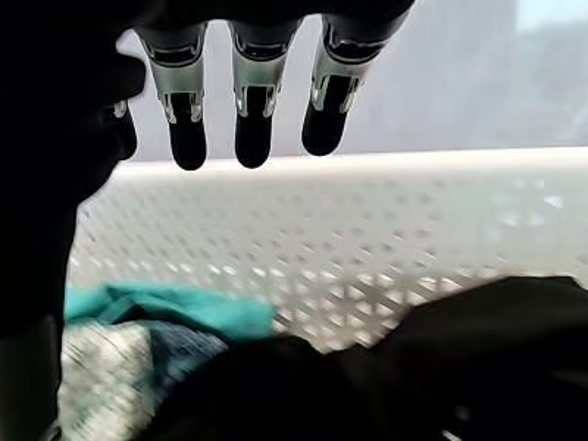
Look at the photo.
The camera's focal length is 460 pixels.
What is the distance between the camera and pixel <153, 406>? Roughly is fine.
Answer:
7 inches
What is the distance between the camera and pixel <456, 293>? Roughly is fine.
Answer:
10 inches
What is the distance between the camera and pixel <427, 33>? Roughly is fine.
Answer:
17 inches
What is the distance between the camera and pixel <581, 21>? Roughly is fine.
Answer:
16 inches
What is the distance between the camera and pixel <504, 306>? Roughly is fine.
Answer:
9 inches
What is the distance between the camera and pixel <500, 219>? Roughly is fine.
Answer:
10 inches
